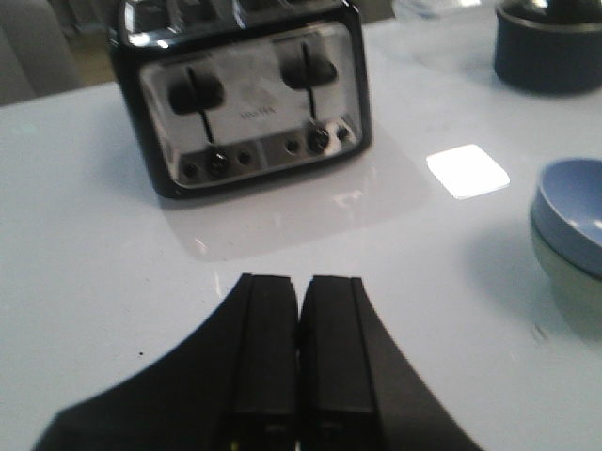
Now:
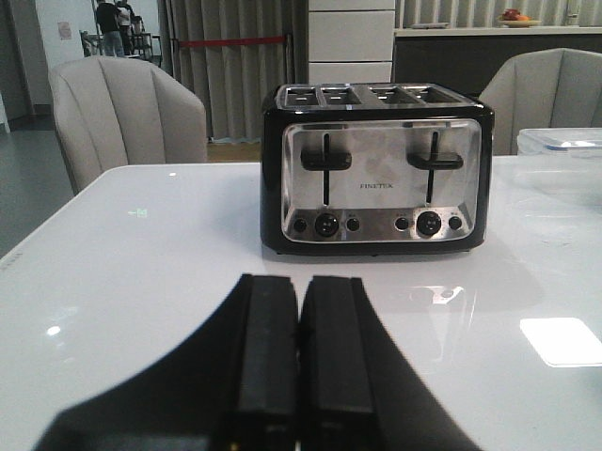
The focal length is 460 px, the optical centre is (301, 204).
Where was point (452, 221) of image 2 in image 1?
[340, 133]
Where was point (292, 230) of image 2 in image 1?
[182, 177]
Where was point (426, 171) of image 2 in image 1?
[304, 90]
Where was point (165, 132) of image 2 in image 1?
[13, 46]
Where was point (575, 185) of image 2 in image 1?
[453, 50]
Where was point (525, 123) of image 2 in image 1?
out of view
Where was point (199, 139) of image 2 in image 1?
[58, 44]
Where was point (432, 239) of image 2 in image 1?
[324, 156]
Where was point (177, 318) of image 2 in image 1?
[81, 304]
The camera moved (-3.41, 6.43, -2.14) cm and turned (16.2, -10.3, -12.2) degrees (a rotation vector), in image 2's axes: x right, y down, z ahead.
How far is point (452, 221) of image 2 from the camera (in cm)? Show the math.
Match in image 1: (340, 133)
Lens distortion: small
Corrected for the turn = (340, 133) rotated by (-16.2, 10.3, 12.2) degrees = (426, 282)
Shift in y = 282 − 221 = 61 px
Pixels from centre = 282 − 204 = 78 px
Depth = (focal length × move down − pixels from centre × move ahead) ÷ shift = (460 × 6.43 − 78 × (-2.14)) ÷ 61 = (2957.8 − (-166.92)) ÷ 61 = 3124.72 ÷ 61 = 51.2 cm
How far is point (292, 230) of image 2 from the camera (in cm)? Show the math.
Match in image 1: (182, 177)
Lens distortion: small
Corrected for the turn = (182, 177) rotated by (-16.2, 10.3, 12.2) degrees = (260, 291)
Shift in y = 291 − 230 = 61 px
Pixels from centre = 291 − 204 = 87 px
Depth = (focal length × move down − pixels from centre × move ahead) ÷ shift = (460 × 6.43 − 87 × (-2.14)) ÷ 61 = (2957.8 − (-186.18)) ÷ 61 = 3143.98 ÷ 61 = 51.5 cm
